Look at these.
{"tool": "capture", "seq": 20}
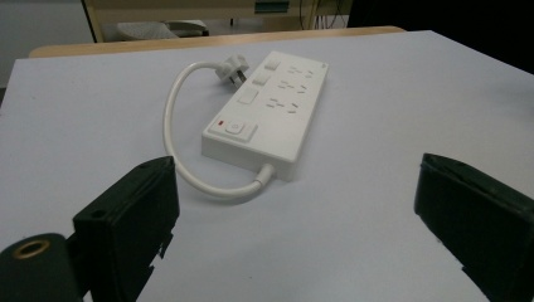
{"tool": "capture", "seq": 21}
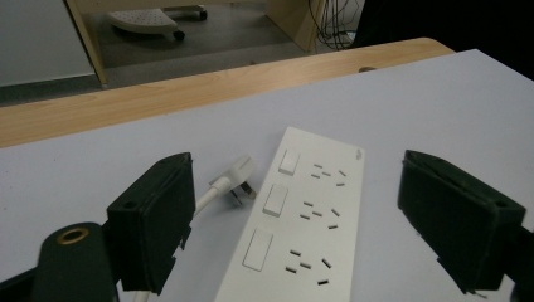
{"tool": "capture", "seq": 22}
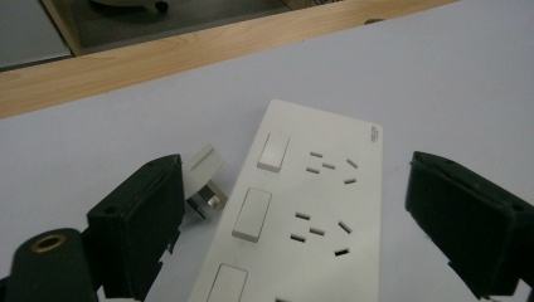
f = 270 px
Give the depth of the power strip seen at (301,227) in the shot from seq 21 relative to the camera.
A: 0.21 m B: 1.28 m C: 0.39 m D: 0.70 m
A: 0.21 m

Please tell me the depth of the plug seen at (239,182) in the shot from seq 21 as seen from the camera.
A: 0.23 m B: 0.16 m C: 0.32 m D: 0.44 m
A: 0.23 m

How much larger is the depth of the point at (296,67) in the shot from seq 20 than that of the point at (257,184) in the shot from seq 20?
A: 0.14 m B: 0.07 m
A: 0.14 m

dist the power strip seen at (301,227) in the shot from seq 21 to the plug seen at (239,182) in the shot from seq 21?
0.06 m

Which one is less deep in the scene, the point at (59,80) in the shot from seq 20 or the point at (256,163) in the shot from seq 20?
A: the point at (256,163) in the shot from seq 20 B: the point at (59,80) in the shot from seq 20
A: the point at (256,163) in the shot from seq 20

